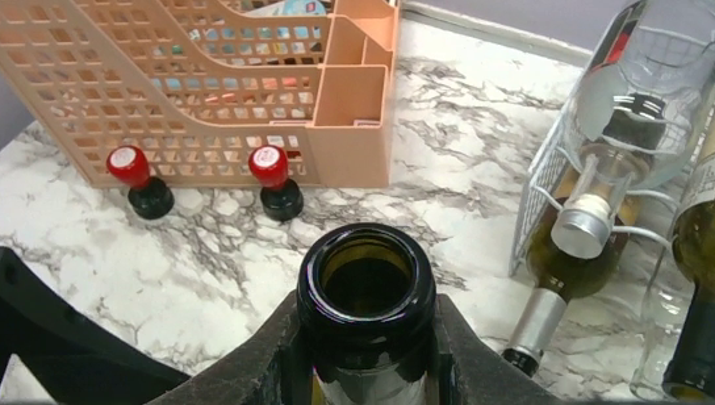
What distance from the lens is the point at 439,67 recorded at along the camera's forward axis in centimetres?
68.5

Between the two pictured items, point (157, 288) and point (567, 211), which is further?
point (157, 288)

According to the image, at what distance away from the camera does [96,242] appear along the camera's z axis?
1.915 ft

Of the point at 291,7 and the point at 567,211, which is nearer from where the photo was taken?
the point at 567,211

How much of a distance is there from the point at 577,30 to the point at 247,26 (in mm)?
385

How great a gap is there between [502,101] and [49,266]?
50.2 centimetres

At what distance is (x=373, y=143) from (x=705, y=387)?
1.094 ft

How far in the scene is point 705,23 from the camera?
405 mm

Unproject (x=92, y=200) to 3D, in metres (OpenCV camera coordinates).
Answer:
(-0.277, -0.001, 0.618)

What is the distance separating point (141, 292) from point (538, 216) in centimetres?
36.7

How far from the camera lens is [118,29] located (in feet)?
1.843

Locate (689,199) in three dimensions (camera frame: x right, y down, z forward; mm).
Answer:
(216, -2, 356)

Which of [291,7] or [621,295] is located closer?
[621,295]

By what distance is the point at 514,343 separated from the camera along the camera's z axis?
0.415 meters

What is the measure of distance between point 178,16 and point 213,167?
0.596 ft

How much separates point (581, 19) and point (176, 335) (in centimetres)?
56.0

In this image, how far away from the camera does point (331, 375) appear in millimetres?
123

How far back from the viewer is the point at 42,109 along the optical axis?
53.6 cm

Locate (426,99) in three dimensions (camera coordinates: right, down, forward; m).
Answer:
(0.080, -0.117, 0.655)

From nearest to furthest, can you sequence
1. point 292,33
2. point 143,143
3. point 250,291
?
point 250,291 < point 143,143 < point 292,33

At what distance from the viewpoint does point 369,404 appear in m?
0.128

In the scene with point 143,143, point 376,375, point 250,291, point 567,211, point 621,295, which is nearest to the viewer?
point 376,375

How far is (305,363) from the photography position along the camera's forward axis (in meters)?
0.117
